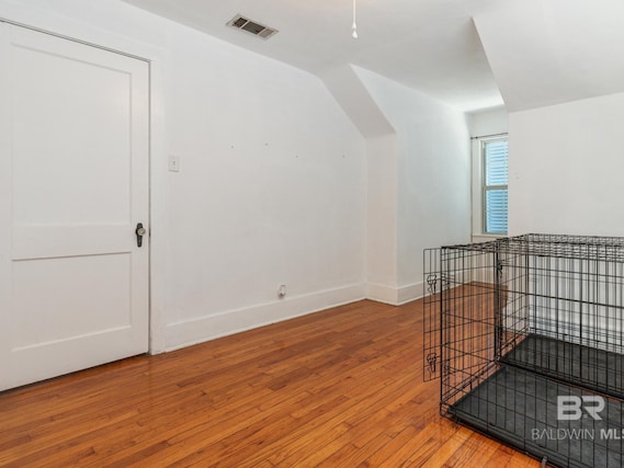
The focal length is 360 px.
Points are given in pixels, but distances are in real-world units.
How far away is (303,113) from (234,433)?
3.01 metres

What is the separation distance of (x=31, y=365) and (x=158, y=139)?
67.7 inches

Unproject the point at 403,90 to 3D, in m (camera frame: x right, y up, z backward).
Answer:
(1.09, 1.72, -4.31)

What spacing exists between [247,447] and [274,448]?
127 mm

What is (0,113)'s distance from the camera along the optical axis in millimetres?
2153

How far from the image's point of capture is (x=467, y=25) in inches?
112

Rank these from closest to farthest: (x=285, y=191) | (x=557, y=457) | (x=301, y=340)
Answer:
(x=557, y=457) < (x=301, y=340) < (x=285, y=191)

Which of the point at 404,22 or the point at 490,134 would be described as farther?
the point at 490,134

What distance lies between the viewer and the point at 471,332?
3.15 m

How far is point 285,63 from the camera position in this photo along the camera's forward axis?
3579 mm

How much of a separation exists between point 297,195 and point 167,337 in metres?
1.79

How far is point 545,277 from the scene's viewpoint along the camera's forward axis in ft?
10.2

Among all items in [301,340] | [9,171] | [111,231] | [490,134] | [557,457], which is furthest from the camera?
[490,134]

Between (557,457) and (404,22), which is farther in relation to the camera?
(404,22)

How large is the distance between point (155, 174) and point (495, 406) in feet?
8.84

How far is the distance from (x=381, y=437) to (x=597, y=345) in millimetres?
2029

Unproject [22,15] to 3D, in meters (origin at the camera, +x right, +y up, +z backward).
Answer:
(-1.74, 1.31, -2.19)

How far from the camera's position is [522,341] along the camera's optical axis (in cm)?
283

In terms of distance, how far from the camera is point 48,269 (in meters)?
2.36

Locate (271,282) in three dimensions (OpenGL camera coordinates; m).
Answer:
(-0.39, -0.47, -3.51)

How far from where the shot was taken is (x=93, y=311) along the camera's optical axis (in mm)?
2518

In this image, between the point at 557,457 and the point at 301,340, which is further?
the point at 301,340

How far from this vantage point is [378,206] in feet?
14.3
